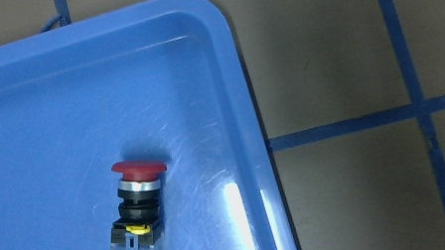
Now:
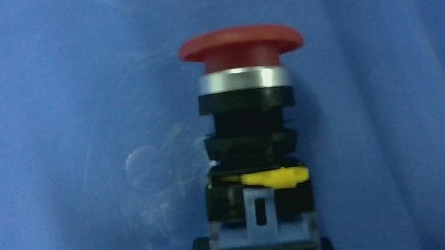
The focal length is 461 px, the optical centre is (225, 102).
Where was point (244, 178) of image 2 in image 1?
[126, 227]
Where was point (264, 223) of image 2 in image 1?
[132, 246]
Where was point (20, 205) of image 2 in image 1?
[39, 222]
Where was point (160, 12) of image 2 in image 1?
[110, 139]
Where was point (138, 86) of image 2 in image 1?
[97, 173]
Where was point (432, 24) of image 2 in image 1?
[232, 160]
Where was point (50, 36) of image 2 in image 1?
[59, 145]
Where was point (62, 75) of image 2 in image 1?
[62, 164]
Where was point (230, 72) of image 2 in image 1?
[127, 182]
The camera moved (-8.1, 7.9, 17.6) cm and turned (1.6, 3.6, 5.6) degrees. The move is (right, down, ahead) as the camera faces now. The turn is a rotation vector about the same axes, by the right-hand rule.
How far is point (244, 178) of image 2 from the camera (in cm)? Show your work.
Match in image 1: (126, 227)
Lens distortion: small
Corrected for the turn = (126, 227) rotated by (-1.6, -3.6, -5.6) degrees = (108, 254)
Disparity in x = 108 − 244 = -136 px
Pixels from centre = 108 − 225 = -117 px
Depth = (focal length × move right − pixels from centre × move ahead) / disparity = (461 × (-8.1) − (-117) × 17.6) / (-136) = (-3734.1 − (-2059.2)) / (-136) = -1674.9 / (-136) = 12.3 cm
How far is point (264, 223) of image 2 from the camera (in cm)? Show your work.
Match in image 1: (132, 246)
Lens distortion: small
Corrected for the turn = (132, 246) rotated by (-1.6, -3.6, -5.6) degrees = (116, 272)
Disparity in x = 116 − 264 = -148 px
Pixels from centre = 116 − 225 = -109 px
Depth = (focal length × move right − pixels from centre × move ahead) / disparity = (461 × (-8.1) − (-109) × 17.6) / (-148) = (-3734.1 − (-1918.4)) / (-148) = -1815.7 / (-148) = 12.3 cm
